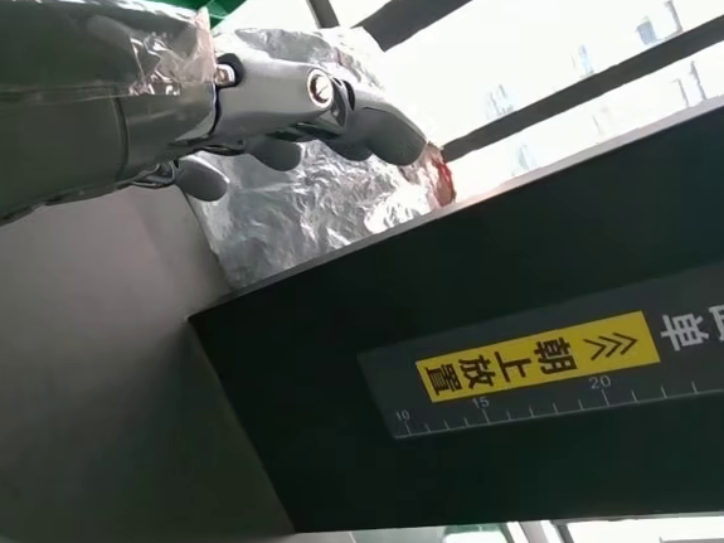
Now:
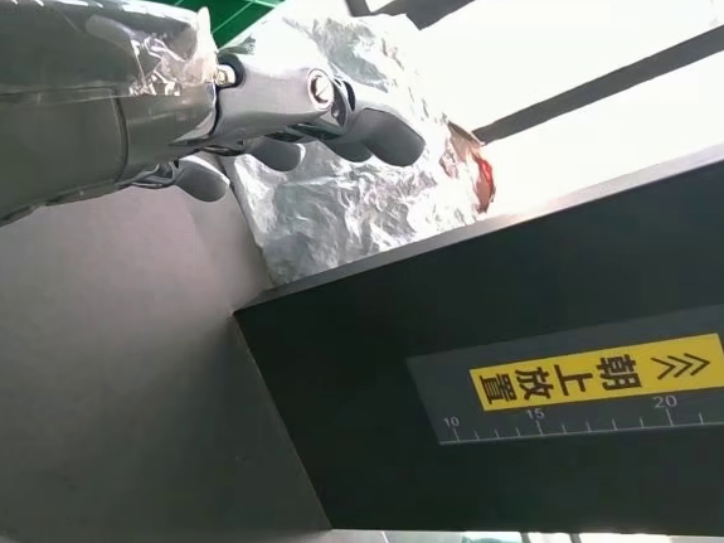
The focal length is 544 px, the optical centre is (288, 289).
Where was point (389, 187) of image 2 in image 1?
[345, 191]
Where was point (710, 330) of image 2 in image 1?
[635, 308]
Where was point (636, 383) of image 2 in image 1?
[572, 365]
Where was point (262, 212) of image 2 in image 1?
[217, 219]
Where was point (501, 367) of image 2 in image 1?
[445, 357]
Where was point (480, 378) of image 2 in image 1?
[426, 370]
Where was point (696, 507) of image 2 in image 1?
[638, 485]
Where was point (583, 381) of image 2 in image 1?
[523, 366]
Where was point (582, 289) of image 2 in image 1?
[514, 275]
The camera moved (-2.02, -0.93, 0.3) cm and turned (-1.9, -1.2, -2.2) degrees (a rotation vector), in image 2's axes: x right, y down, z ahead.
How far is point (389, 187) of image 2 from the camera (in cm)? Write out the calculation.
In image 1: (345, 191)
Lens distortion: small
Without the rotation = (345, 191) rotated by (1.9, 1.2, 2.2) degrees = (361, 174)
Disparity in x = 361 − 389 = -28 px
Pixels from centre = 361 − 288 = 73 px
Depth = (focal length × move right − pixels from centre × move ahead) / disparity = (544 × (-2.02) − 73 × 0.3) / (-28) = (-1098.88 − 21.9) / (-28) = -1120.78 / (-28) = 40.0 cm
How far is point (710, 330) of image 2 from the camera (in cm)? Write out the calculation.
In image 1: (635, 308)
Lens distortion: small
Without the rotation = (635, 308) rotated by (1.9, 1.2, 2.2) degrees = (650, 304)
Disparity in x = 650 − 710 = -60 px
Pixels from centre = 650 − 288 = 362 px
Depth = (focal length × move right − pixels from centre × move ahead) / disparity = (544 × (-2.02) − 362 × 0.3) / (-60) = (-1098.88 − 108.6) / (-60) = -1207.48 / (-60) = 20.1 cm
